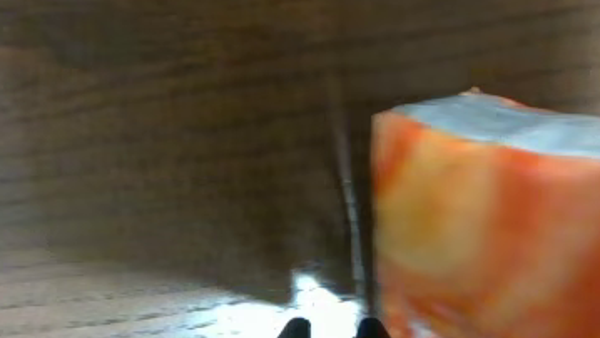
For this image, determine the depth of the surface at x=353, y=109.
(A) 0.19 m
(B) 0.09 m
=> B
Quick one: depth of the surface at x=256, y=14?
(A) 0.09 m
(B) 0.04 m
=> A
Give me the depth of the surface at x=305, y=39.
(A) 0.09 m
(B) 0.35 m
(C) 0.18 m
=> A
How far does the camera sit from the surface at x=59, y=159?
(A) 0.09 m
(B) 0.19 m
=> A
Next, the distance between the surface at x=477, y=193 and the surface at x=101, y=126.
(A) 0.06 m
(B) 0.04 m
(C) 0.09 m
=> A
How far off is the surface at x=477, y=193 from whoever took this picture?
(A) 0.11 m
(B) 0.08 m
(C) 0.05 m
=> B
